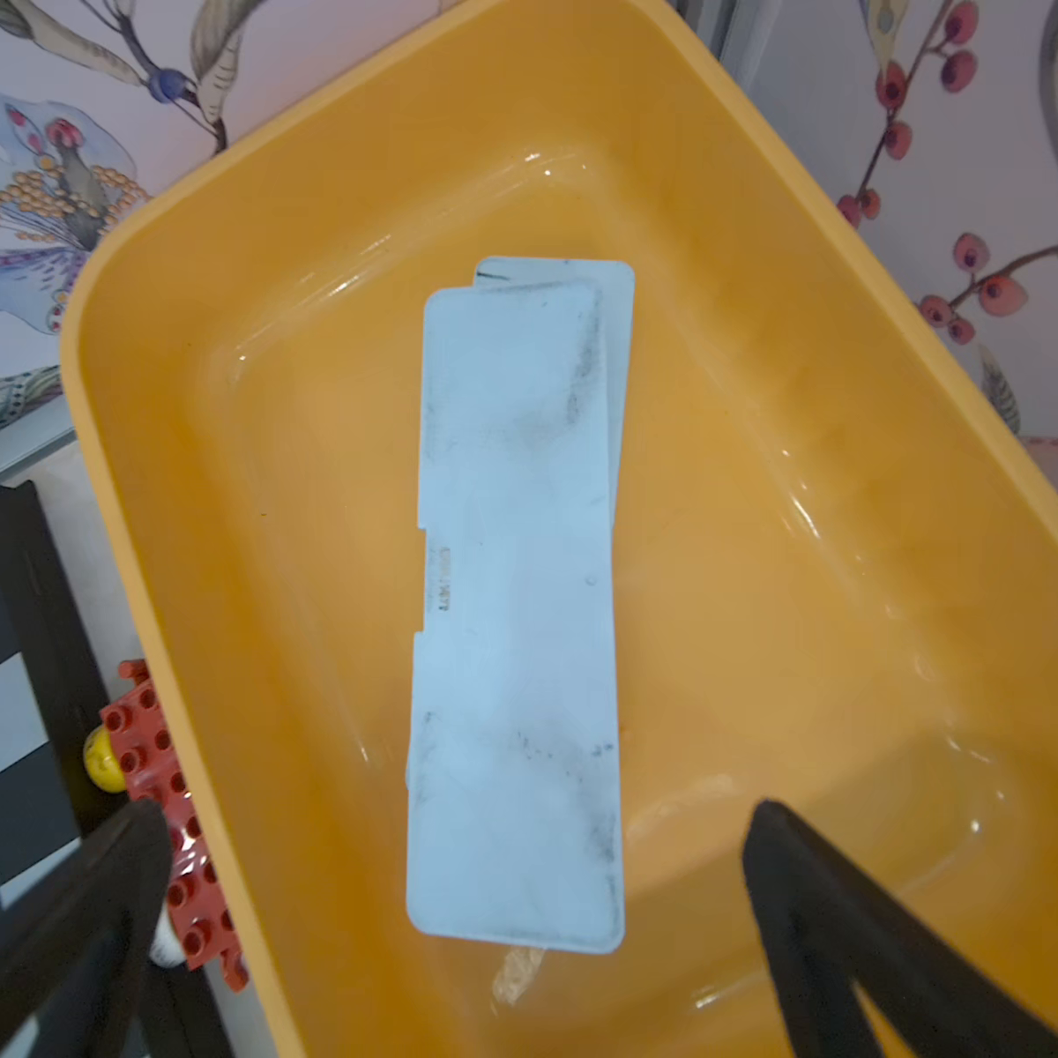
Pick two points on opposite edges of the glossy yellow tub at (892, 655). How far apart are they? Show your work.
True span ≈ 24.8 cm
Edges: (246, 952), (1008, 435)
Span in pixels = √((1008 - 246)² + (952 - 435)²) = 921 px
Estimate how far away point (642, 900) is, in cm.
21.5
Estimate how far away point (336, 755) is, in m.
0.23
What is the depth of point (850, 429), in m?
0.20
